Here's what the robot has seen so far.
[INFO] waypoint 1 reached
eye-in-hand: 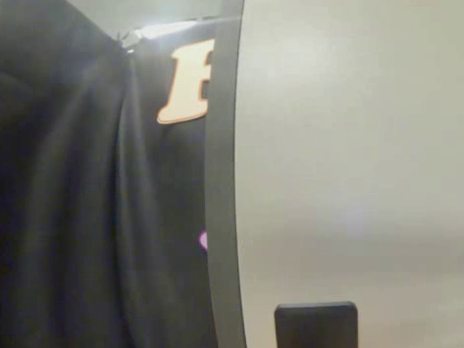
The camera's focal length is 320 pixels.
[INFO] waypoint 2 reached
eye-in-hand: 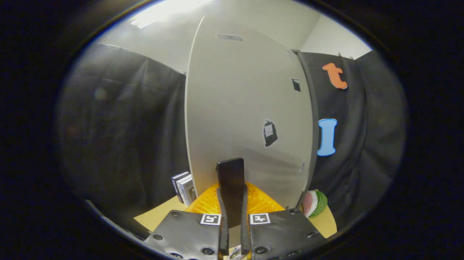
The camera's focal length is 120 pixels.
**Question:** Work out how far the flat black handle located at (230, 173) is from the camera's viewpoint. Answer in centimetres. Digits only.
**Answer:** 12.4

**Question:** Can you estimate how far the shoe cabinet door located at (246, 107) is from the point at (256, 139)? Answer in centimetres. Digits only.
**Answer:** 5.0

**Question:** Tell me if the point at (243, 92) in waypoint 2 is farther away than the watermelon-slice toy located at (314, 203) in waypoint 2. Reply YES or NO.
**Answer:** NO

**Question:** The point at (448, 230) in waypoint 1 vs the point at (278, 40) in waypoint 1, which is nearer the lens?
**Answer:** point at (448, 230) in waypoint 1

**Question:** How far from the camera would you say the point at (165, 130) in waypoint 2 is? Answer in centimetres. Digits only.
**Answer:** 81.0

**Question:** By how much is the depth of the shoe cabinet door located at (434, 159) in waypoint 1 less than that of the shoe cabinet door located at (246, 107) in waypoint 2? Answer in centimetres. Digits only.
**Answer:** 2.5

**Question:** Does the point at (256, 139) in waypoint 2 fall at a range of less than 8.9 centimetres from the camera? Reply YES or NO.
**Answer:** NO

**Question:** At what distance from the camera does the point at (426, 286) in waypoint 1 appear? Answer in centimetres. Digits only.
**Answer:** 11.6

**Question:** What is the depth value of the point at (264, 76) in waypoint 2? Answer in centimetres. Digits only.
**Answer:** 16.1

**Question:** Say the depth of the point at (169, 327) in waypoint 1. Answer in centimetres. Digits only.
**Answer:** 76.9

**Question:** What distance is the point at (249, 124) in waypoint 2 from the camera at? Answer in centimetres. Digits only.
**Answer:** 15.4

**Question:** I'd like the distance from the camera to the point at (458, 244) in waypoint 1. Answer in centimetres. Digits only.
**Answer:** 11.5

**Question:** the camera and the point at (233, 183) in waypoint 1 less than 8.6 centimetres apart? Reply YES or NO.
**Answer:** NO

